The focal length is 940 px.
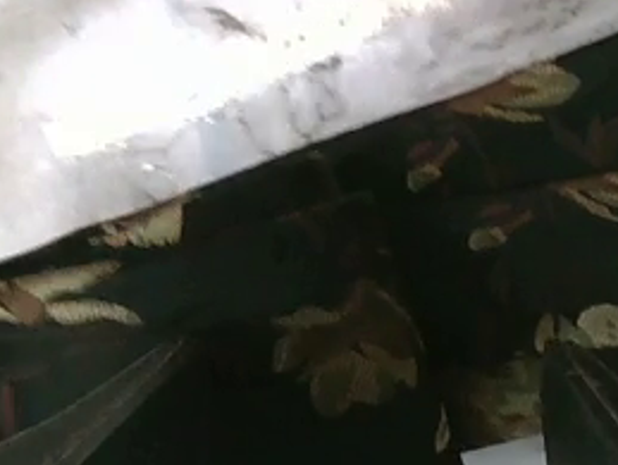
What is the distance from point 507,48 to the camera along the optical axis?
17.7 centimetres

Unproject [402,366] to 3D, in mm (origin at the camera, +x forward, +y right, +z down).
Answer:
(160, 16, 23)

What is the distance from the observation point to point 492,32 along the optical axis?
0.582 ft

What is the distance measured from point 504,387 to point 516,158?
0.045 meters

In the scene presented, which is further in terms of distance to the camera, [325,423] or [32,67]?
[32,67]

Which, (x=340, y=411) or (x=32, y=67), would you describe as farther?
(x=32, y=67)

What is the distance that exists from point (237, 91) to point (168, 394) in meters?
0.082

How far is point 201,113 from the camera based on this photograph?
197 mm

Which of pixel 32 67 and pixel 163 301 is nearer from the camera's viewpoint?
pixel 163 301

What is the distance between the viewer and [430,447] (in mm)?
161

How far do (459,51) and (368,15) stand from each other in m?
0.019

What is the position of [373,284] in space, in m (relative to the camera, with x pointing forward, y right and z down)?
(0.159, 0.011, 0.009)

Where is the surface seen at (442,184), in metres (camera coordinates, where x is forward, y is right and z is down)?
(0.178, 0.026, -0.009)

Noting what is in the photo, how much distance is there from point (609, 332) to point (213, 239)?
0.247ft

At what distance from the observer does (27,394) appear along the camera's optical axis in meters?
0.155

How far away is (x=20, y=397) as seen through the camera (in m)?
0.155

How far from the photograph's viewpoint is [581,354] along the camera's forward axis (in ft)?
0.440

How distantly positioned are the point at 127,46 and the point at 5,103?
0.103 ft

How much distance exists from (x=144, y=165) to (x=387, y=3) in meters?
0.062

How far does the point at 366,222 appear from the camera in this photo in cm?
16.3

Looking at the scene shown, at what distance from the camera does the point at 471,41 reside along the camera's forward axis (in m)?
0.179
